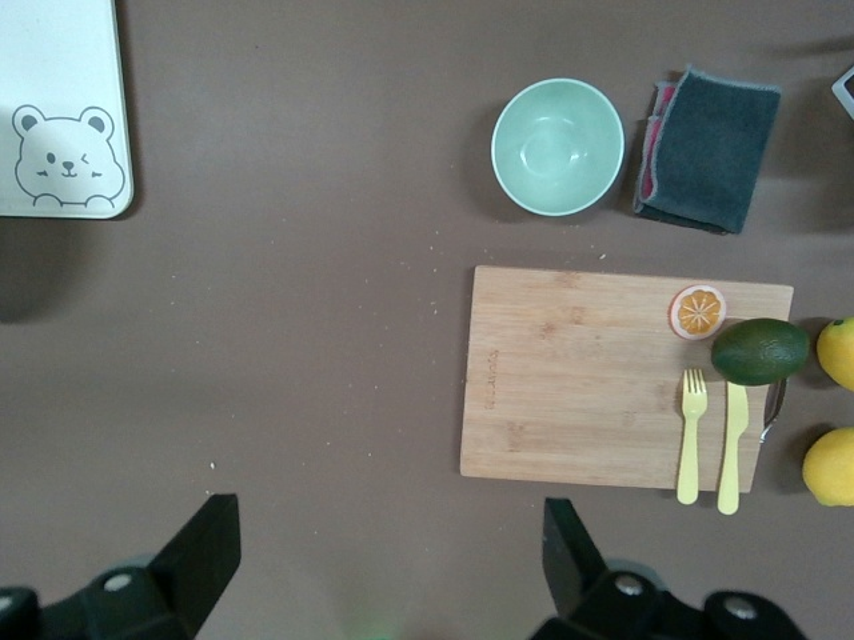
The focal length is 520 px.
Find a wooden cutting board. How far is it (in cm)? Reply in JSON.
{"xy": [579, 360], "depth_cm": 55.0}
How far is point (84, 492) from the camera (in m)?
0.621
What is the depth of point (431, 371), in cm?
57.3
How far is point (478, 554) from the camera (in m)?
0.620
